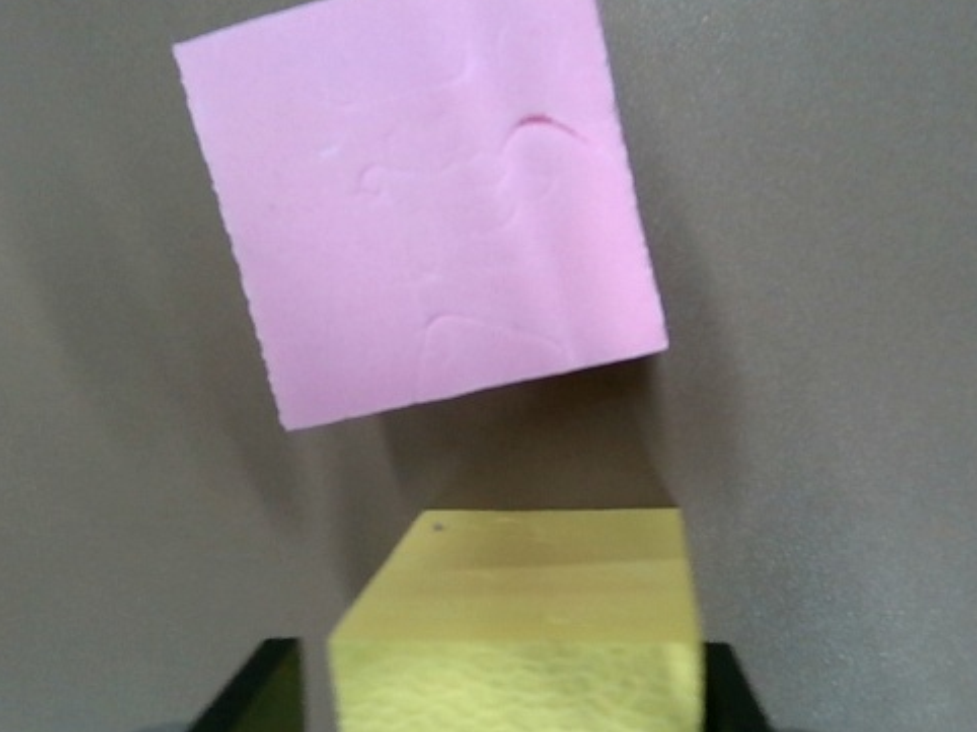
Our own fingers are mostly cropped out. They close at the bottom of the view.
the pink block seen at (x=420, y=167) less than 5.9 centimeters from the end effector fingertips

no

